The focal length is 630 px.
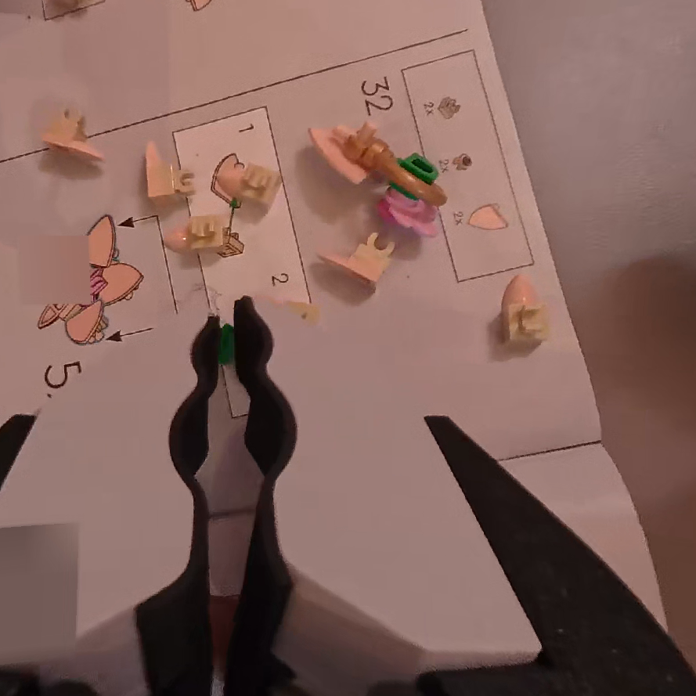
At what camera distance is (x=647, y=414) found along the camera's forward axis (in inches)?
6.02

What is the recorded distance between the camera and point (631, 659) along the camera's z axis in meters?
0.07

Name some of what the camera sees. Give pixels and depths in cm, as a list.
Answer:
- instruction booklet [308,1]: 16.2 cm
- table [690,196]: 15.9 cm

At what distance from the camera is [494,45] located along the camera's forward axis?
0.16m

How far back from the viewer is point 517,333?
0.483 ft

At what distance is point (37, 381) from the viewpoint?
0.486 ft

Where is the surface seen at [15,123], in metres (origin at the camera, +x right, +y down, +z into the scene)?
(-0.090, -0.060, 0.156)

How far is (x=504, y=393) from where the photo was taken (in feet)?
0.50

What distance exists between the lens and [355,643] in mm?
66

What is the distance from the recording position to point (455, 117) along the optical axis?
16.0 centimetres

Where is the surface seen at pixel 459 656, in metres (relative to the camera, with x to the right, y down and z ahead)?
(0.010, 0.031, 0.066)
